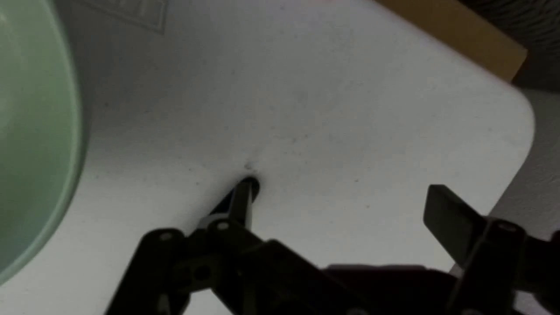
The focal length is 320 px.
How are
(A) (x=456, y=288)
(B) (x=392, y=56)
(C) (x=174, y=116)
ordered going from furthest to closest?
(B) (x=392, y=56) > (C) (x=174, y=116) > (A) (x=456, y=288)

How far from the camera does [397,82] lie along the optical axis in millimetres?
200

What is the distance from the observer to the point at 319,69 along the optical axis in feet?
0.60

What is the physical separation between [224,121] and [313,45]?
6.5 centimetres

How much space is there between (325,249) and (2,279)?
183 mm

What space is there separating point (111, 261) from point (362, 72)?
18.7 centimetres

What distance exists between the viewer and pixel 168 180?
18.1cm

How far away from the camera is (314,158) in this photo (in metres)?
0.20

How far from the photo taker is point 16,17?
12.7 cm

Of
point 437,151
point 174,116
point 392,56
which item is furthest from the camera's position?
point 437,151

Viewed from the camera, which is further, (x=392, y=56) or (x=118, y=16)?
(x=392, y=56)

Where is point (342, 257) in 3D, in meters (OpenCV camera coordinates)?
(0.046, 0.075, 0.243)

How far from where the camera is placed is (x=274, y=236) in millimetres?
218

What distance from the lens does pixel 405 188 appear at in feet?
0.77

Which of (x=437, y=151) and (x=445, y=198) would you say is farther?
(x=437, y=151)

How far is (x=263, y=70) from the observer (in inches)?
6.80

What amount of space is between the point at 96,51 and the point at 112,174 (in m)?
0.06

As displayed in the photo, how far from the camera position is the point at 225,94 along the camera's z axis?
0.561 feet

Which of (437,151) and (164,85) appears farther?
(437,151)

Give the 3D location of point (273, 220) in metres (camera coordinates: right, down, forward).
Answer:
(-0.005, 0.041, 0.212)

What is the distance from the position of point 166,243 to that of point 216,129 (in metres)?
0.09

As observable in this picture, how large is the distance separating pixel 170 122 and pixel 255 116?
46 millimetres

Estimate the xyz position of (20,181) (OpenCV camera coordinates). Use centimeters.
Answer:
(-10.2, 0.9, 12.5)
